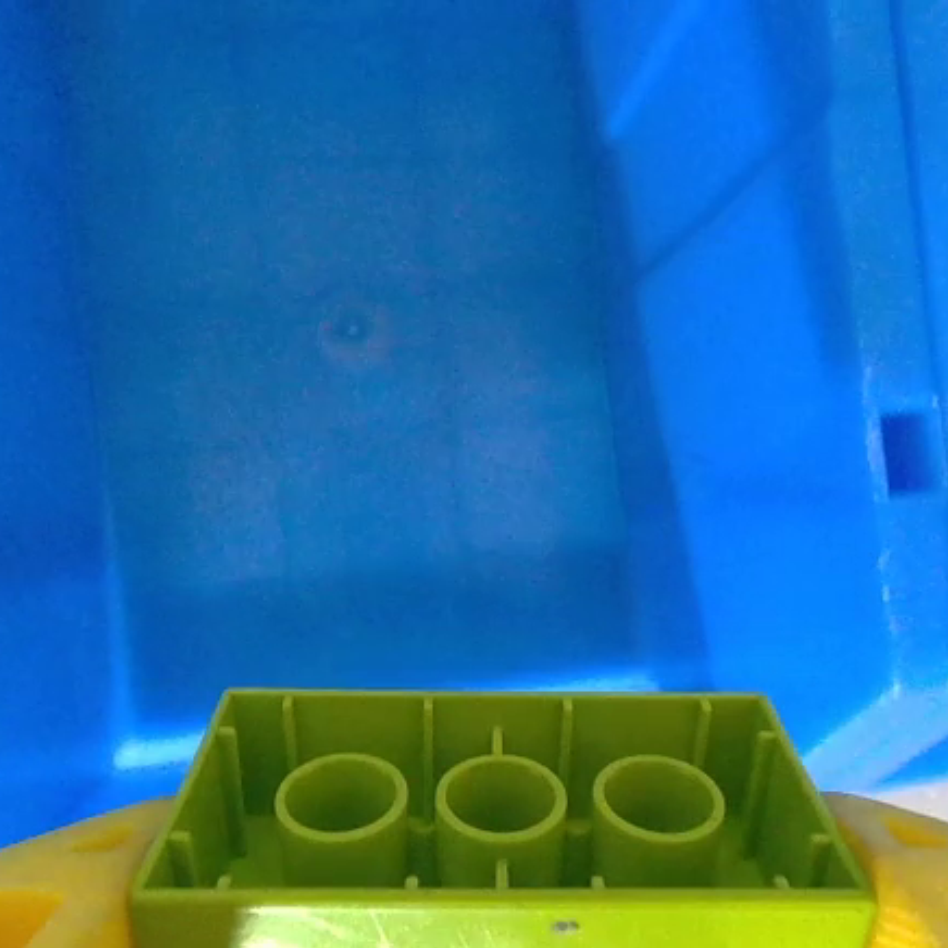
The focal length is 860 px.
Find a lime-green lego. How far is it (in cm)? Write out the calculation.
Location: (379, 864)
Edge pixels: (142, 867), (857, 867)
Span in the image = 857 − 142 = 715 px
True span ≈ 6.3 cm
Distance = focal length × true span / span in the image = 860 × 6.3 / 715 = 7.6 cm
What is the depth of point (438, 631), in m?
0.213
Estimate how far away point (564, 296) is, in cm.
21.8
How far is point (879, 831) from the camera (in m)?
0.080
